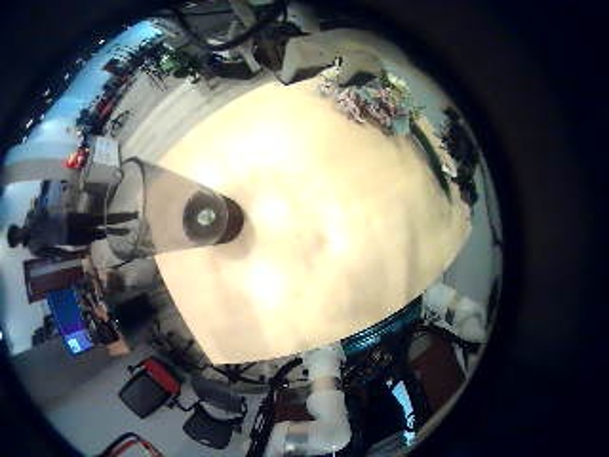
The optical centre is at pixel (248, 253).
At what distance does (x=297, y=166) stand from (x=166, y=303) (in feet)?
5.964

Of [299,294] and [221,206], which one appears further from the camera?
[299,294]

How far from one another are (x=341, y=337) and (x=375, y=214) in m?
0.328

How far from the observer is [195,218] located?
181mm

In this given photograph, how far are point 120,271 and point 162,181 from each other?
2562 mm

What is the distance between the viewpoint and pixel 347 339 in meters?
0.351

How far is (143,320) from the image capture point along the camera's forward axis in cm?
169.3

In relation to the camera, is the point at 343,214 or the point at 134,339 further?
the point at 134,339

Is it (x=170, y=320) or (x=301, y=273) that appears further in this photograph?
(x=170, y=320)

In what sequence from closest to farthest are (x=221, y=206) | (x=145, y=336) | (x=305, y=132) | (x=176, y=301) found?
(x=221, y=206)
(x=305, y=132)
(x=176, y=301)
(x=145, y=336)

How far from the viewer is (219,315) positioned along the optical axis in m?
0.407

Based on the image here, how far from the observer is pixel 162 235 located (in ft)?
0.459

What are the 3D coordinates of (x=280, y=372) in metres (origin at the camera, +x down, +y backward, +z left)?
(0.496, -0.475, -0.136)

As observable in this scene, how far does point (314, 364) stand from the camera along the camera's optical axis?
31.6 cm

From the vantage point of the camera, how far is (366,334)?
33.6 cm

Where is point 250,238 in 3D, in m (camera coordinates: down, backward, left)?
(-0.035, -0.346, -0.006)

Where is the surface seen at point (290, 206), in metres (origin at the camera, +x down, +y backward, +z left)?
(-0.106, -0.307, -0.096)

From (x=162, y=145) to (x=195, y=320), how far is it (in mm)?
1845

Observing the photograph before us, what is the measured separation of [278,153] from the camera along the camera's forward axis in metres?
0.294

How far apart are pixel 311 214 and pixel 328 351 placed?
39.5 centimetres

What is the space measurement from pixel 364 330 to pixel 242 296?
0.415m

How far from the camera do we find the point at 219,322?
41.2 cm

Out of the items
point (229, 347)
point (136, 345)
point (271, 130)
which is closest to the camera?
point (271, 130)
